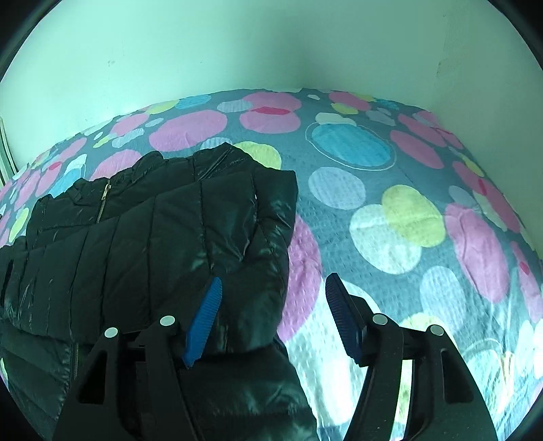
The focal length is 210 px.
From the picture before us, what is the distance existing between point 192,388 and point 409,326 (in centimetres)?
17.7

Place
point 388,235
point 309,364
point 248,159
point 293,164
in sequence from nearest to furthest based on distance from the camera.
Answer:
point 309,364
point 388,235
point 248,159
point 293,164

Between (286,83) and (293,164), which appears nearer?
(293,164)

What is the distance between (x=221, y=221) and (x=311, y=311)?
0.349ft

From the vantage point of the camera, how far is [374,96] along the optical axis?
54.2 cm

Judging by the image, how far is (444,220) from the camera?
0.219 metres

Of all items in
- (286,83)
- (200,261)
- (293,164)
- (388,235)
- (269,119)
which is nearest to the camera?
(200,261)

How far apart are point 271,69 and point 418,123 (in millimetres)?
453

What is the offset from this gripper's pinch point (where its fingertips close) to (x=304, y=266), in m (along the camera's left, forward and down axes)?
(-0.025, 0.053, -0.002)

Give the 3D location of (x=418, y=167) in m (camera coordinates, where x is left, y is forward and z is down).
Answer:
(-0.253, 0.295, -0.107)

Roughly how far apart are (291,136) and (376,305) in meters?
0.281

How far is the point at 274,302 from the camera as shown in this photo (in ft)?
0.448

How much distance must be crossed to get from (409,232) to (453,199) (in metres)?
0.158

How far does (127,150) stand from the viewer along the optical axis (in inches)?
11.94

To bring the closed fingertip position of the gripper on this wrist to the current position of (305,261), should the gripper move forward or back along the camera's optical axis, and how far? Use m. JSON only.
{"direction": "forward", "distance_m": 0.057}

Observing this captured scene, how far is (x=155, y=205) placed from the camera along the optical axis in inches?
7.10

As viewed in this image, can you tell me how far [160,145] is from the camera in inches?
11.99

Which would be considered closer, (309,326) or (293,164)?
(309,326)

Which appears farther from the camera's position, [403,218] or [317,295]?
[403,218]

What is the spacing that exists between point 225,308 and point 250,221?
0.072 meters

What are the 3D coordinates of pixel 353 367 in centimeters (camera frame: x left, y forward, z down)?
(-6.0, 12.5, 10.6)

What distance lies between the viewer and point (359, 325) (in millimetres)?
70

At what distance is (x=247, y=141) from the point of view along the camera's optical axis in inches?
12.04

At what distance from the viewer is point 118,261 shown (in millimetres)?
143

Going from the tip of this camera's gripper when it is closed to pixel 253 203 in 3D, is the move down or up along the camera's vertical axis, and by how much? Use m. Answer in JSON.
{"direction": "up", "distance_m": 0.057}

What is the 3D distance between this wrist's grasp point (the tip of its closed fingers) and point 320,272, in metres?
0.063

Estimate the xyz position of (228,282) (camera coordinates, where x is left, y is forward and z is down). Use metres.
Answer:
(0.033, 0.146, 0.040)
